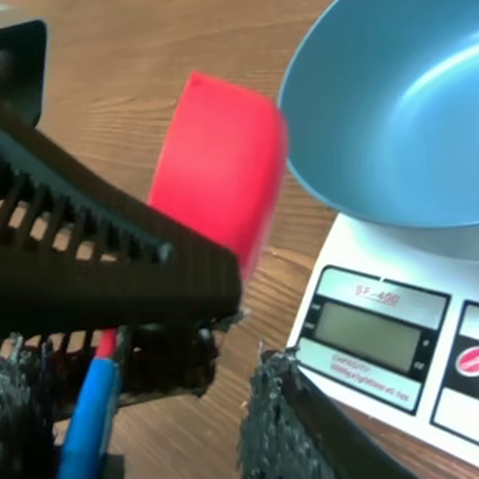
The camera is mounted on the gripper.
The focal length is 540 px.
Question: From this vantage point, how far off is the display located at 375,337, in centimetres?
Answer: approx. 25.5 centimetres

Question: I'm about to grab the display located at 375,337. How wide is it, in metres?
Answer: approx. 0.020 metres

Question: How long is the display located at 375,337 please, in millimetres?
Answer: approx. 48 millimetres

